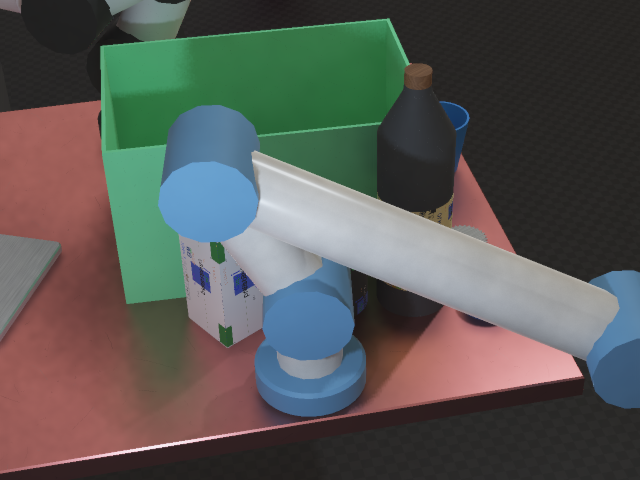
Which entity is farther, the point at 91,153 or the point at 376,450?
the point at 376,450

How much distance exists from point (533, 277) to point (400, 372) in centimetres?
24.9

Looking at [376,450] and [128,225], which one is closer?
[128,225]

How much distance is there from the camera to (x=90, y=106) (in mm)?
1832

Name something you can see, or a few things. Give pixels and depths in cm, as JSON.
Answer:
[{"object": "bottle", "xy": [416, 170], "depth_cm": 128.6}]

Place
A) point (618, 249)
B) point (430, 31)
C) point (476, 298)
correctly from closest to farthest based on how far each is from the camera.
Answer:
point (476, 298)
point (618, 249)
point (430, 31)

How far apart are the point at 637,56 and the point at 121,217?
2269 millimetres

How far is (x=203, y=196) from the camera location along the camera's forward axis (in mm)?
1114

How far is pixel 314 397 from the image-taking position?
1264mm

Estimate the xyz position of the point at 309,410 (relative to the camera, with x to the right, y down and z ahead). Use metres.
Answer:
(-0.011, 0.185, 1.275)

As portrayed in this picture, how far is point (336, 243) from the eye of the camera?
1138 millimetres

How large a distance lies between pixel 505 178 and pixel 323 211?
174.9cm

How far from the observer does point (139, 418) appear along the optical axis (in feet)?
4.233

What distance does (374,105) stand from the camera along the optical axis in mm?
1632

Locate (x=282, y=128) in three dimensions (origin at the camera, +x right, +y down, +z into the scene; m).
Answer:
(-0.052, -0.155, 1.631)

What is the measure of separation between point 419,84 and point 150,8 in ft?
1.623

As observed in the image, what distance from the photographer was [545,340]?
1.165 m

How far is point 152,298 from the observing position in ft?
4.750
